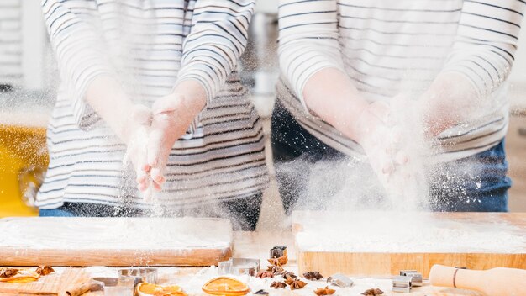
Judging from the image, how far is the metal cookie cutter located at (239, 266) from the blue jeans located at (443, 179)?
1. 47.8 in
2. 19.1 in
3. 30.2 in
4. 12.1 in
2
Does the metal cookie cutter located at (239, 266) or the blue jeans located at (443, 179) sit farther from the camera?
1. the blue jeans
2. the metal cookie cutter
1
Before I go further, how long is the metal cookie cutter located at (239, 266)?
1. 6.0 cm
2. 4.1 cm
1
